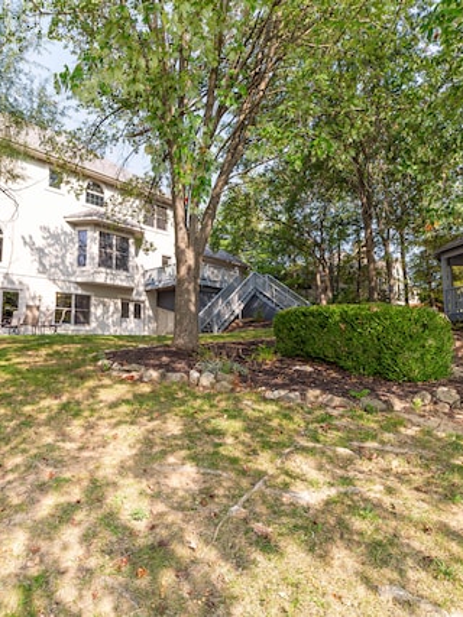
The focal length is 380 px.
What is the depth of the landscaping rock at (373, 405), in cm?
476.6
